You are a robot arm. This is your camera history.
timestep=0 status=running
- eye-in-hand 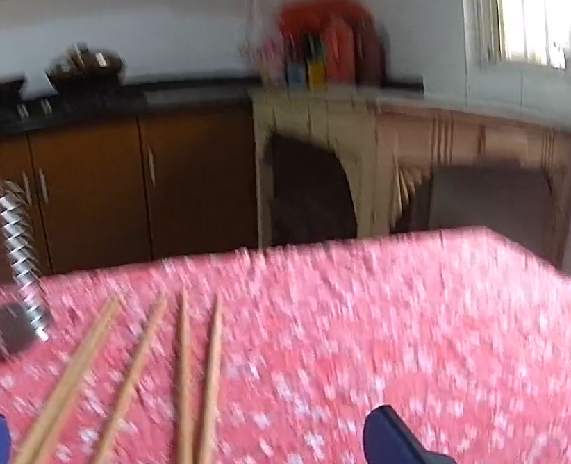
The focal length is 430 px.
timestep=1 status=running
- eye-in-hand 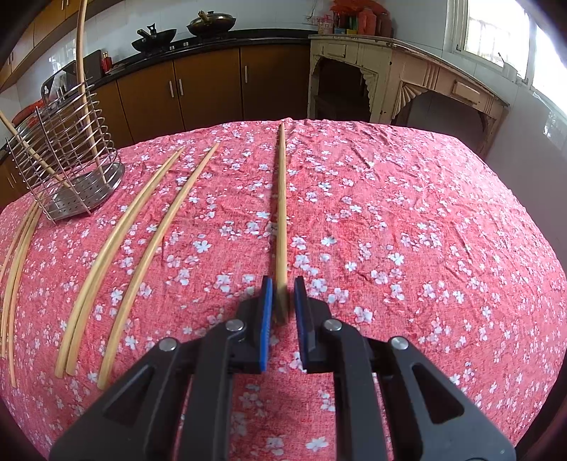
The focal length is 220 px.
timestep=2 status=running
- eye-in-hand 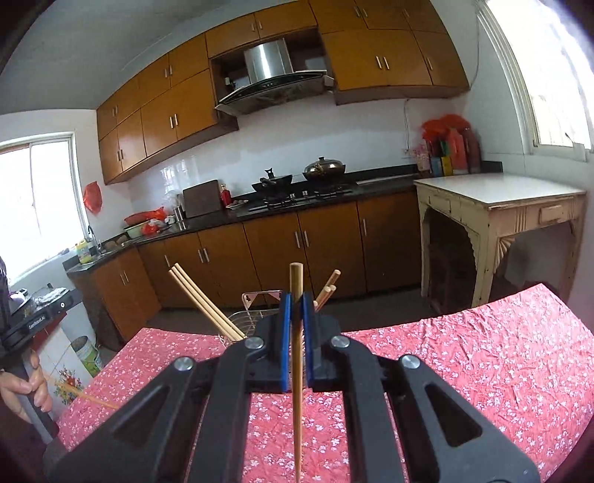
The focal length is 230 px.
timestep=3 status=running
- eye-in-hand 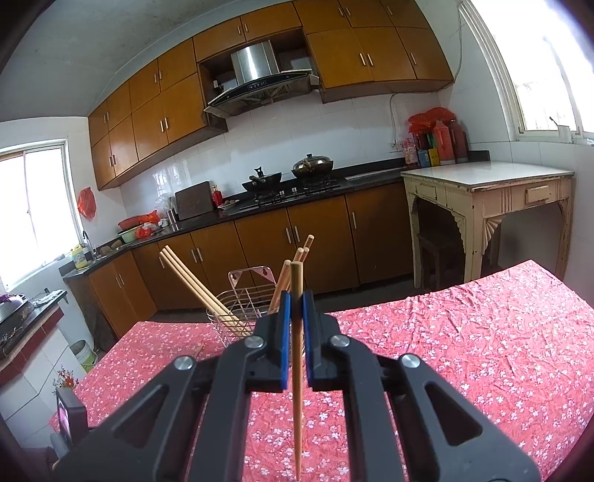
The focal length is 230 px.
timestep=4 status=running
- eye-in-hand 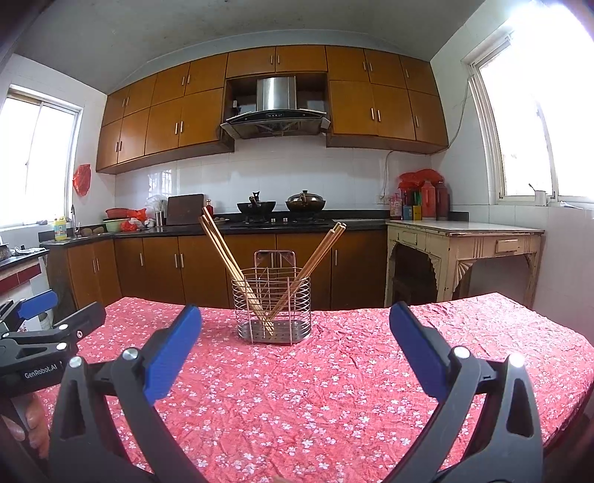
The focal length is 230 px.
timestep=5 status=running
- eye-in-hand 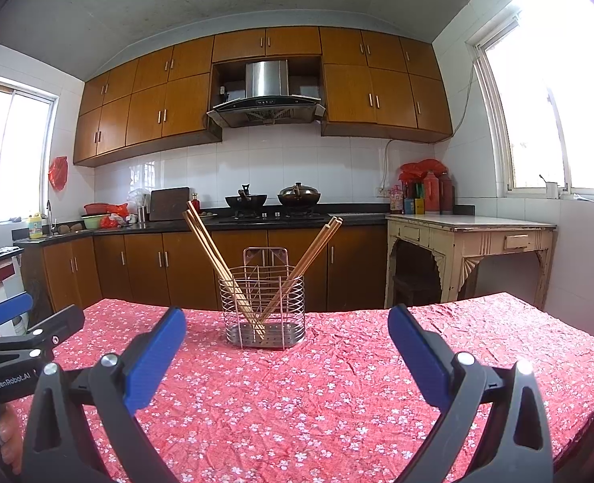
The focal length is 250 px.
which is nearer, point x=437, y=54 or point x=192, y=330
Point x=192, y=330
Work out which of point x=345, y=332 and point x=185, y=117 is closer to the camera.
Point x=345, y=332
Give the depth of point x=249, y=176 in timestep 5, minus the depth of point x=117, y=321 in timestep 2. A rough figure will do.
0.7 meters
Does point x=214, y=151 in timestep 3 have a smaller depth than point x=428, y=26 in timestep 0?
No
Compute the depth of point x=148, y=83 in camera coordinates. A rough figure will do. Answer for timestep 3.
Roughly 1.4 meters
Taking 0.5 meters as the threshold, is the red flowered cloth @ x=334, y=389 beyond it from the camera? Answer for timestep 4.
No
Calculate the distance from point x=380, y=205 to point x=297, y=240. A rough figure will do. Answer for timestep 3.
Roughly 0.6 meters
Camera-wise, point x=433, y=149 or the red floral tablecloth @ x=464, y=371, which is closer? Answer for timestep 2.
The red floral tablecloth @ x=464, y=371
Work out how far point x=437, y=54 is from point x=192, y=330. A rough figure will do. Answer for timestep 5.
Roughly 2.6 meters
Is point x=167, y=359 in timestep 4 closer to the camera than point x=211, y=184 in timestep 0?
Yes
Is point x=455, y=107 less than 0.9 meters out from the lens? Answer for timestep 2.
No
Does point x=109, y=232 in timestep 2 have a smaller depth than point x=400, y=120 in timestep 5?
No
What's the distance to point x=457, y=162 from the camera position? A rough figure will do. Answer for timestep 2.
Roughly 1.3 meters
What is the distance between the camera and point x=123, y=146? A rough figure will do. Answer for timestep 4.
Roughly 1.6 meters
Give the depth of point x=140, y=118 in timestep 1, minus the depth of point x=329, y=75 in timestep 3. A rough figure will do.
-0.3 meters
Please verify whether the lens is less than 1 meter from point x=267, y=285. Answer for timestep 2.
No
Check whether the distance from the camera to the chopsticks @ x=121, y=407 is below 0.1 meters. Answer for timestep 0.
No
